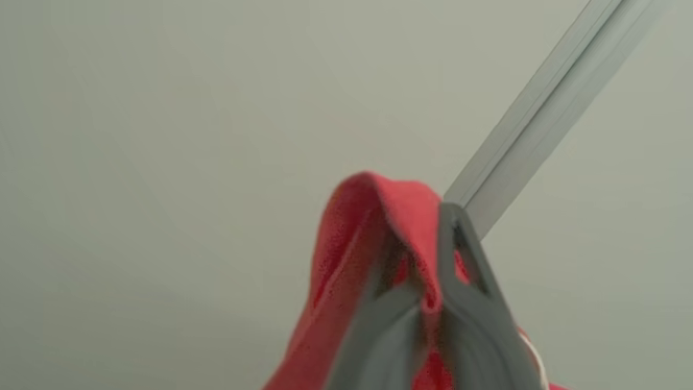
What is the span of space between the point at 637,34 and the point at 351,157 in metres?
0.29

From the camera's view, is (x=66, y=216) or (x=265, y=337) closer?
(x=66, y=216)

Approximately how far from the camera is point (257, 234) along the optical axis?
1.494ft

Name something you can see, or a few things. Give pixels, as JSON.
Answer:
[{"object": "red cloth", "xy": [360, 242]}]

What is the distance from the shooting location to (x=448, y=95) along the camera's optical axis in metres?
0.43

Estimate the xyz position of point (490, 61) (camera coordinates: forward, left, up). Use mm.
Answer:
(427, -124, 117)

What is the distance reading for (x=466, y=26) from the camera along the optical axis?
411mm

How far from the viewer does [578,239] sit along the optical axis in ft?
1.72

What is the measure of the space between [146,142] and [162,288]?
12.8 cm

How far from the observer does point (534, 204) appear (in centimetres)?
49.6

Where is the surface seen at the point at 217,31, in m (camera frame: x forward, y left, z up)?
(0.385, 0.090, 0.117)

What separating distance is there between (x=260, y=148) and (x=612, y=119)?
33.6cm

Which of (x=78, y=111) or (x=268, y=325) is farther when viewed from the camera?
(x=268, y=325)

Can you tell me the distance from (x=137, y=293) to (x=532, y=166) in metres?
0.37

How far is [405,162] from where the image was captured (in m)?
0.45

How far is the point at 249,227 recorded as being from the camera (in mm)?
451

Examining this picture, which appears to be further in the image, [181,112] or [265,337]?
[265,337]

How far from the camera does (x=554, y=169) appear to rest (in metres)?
0.48
